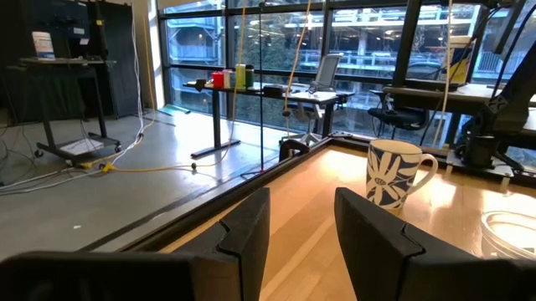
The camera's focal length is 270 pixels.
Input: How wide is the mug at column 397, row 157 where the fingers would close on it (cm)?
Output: Around 11.2 cm, I'd say.
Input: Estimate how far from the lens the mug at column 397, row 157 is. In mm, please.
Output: It's about 437 mm away.
